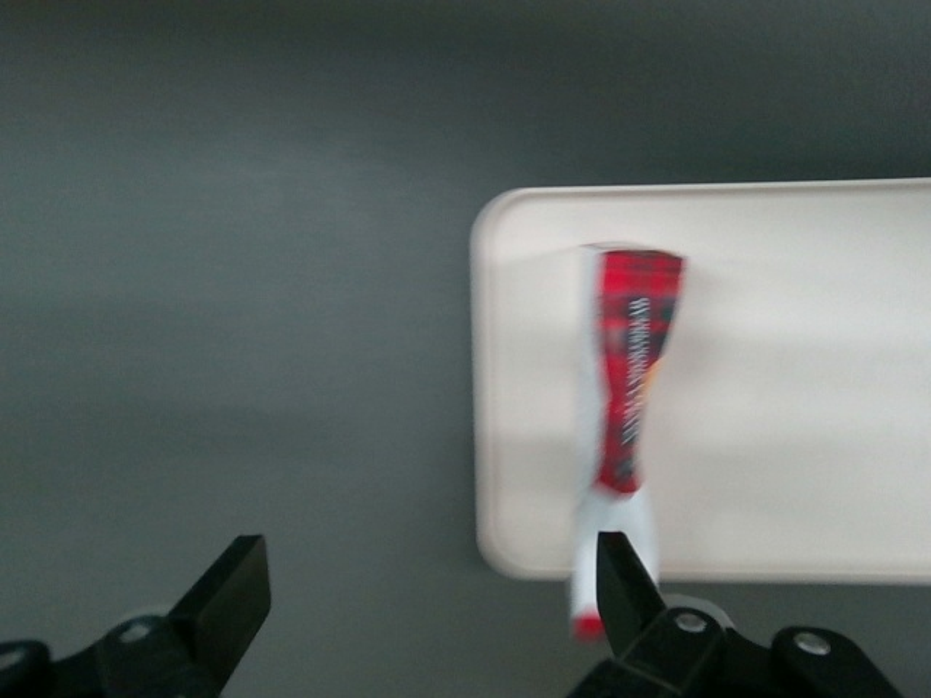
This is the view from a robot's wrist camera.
Measured against the claw, the tray at (815, 438) lies right.
In the gripper's forward direction, the gap from the tips to the tray at (815, 438) measures 8 inches.
